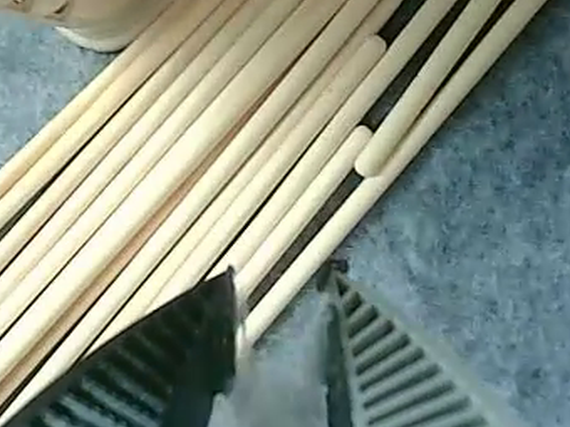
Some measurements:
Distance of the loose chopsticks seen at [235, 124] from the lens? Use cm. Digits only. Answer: 18.6
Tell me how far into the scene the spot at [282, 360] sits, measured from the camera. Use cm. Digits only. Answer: 18.9
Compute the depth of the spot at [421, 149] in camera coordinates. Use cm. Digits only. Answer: 17.8
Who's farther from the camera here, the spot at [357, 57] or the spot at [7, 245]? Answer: spot at [7, 245]
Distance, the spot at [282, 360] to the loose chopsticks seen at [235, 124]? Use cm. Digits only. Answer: 6.0
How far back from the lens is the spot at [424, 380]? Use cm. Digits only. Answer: 10.3
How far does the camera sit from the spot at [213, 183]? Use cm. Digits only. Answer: 18.8
